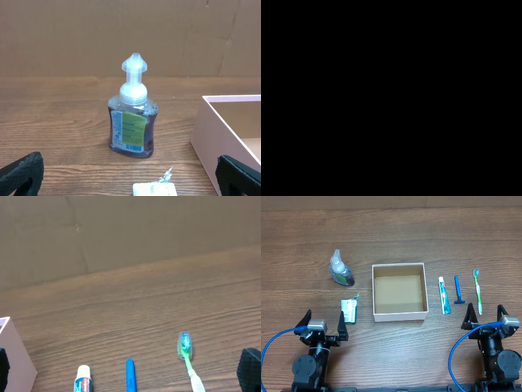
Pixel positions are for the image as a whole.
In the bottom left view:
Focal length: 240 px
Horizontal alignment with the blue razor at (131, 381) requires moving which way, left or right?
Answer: right
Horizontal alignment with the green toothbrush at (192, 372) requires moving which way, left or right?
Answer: right
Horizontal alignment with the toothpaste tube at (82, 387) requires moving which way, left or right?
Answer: left
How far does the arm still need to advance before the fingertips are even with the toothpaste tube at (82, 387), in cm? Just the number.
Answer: 14
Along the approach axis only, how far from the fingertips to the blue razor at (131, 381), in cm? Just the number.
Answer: 14
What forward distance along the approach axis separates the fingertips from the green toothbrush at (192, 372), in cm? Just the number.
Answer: 15
